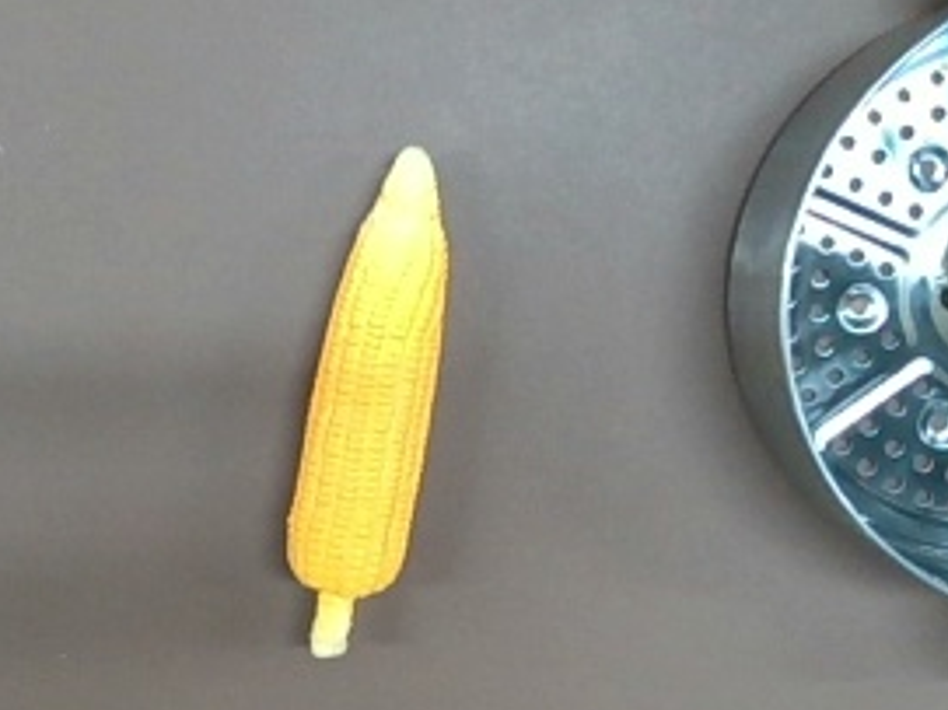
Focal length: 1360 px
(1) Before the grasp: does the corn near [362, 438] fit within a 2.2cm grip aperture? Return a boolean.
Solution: false
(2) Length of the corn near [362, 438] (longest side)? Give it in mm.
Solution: 208mm
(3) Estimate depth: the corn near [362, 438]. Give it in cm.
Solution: 53.0cm
